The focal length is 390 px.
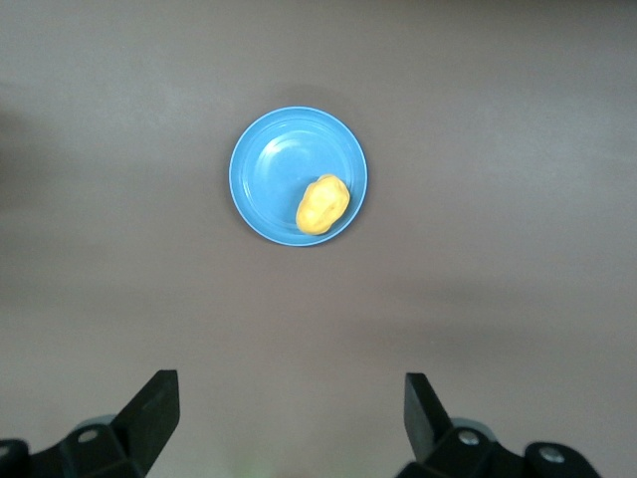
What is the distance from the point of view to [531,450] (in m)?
0.099

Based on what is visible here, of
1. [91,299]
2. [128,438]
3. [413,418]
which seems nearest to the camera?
[128,438]

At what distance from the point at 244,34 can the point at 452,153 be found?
13.62 inches

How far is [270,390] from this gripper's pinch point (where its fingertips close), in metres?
0.504

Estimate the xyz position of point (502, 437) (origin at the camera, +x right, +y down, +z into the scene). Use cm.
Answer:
(30.6, 33.3, 64.4)

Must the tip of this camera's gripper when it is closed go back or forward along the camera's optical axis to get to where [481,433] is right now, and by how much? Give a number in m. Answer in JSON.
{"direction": "back", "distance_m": 0.058}

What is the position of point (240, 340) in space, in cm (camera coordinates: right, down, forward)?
(-12.8, 15.8, 61.2)

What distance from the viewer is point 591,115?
566mm

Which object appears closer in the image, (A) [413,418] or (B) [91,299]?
(A) [413,418]

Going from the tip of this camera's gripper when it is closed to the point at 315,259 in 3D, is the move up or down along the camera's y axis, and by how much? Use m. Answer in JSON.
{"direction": "up", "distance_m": 0.031}

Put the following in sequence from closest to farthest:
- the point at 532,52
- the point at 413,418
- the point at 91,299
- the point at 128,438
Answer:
the point at 128,438
the point at 413,418
the point at 532,52
the point at 91,299

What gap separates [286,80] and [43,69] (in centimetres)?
34.5

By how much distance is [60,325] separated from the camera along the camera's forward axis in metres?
0.602

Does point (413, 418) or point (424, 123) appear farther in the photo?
point (424, 123)

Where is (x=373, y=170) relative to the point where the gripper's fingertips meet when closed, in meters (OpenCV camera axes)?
(0.089, -0.164, 0.412)

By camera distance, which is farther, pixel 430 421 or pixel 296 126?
pixel 296 126

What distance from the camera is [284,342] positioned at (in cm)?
61.4

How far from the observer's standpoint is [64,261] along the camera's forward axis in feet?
1.927

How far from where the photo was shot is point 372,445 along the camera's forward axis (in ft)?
2.112

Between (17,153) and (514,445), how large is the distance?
914 mm

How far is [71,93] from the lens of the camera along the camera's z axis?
548mm

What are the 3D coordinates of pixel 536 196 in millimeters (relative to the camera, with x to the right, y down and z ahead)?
(330, -67, 584)

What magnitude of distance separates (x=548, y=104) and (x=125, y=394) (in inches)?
31.34

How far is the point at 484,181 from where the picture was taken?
580mm

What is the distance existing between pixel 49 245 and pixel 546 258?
2.526ft

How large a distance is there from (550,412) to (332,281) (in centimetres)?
43.3

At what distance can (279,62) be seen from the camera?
0.547 m
